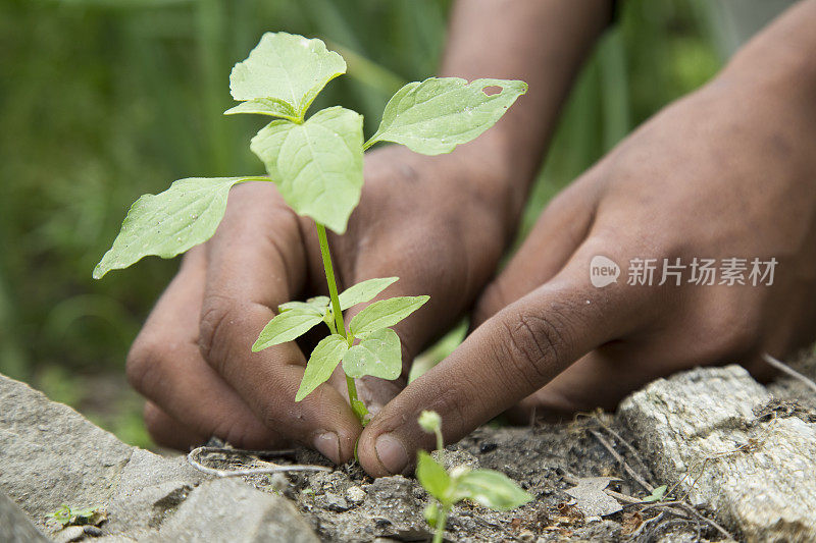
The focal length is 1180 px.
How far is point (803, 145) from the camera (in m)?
0.491
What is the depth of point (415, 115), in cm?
35.2
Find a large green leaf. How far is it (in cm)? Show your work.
Position in the image: (445, 112)
Edge pixels: (365, 145), (526, 90)
Span in pixels = sqrt((526 - 365)^2 + (145 - 90)^2) = 170 px
Real span ≈ 5.0 cm
Distance from the camera = focal length * real span / span in pixels = 1180 * 5.0 / 170 = 34.7 cm
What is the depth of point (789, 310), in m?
0.491
